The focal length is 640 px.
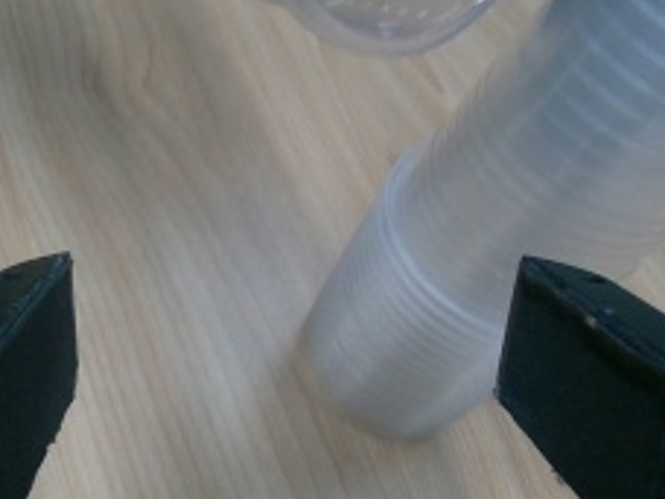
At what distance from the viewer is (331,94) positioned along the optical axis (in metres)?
0.340

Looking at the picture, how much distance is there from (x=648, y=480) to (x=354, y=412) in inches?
6.54

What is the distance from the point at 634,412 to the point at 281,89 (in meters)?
0.280

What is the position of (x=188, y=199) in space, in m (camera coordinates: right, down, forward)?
(-0.064, -0.022, 0.275)

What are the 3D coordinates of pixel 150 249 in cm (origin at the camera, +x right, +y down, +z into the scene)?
(-7.6, 0.0, 25.6)

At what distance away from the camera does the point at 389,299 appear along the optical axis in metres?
0.188

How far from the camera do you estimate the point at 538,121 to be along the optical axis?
0.468ft

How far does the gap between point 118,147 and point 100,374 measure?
111mm

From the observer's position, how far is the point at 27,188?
0.830ft

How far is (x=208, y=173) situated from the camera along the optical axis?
0.941 ft

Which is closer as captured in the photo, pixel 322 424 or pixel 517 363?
pixel 517 363

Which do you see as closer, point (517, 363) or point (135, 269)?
point (517, 363)

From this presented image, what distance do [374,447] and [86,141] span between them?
0.180 m

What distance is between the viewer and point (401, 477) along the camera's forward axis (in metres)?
0.237

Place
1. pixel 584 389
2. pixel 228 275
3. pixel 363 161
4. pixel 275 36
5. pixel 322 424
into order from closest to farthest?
pixel 584 389
pixel 322 424
pixel 228 275
pixel 363 161
pixel 275 36

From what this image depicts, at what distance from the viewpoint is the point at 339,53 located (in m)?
0.361

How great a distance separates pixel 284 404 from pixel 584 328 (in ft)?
0.544

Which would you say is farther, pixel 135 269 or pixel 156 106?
pixel 156 106

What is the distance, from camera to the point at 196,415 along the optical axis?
0.736 feet

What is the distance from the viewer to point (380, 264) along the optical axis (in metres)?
0.188

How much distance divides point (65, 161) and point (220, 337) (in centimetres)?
10.6

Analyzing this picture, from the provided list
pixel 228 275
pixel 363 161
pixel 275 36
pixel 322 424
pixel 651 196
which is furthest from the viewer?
pixel 275 36

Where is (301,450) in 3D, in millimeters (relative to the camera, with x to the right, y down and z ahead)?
(-12, 73, 230)
